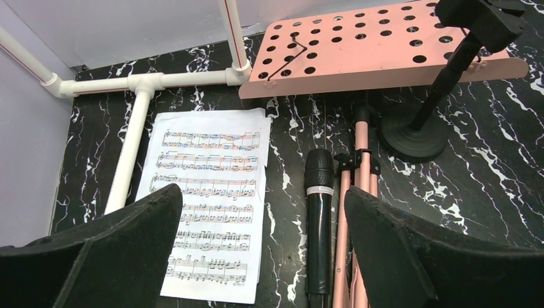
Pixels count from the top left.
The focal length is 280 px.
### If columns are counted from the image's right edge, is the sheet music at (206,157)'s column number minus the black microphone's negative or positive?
positive

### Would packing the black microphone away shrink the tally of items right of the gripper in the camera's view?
yes

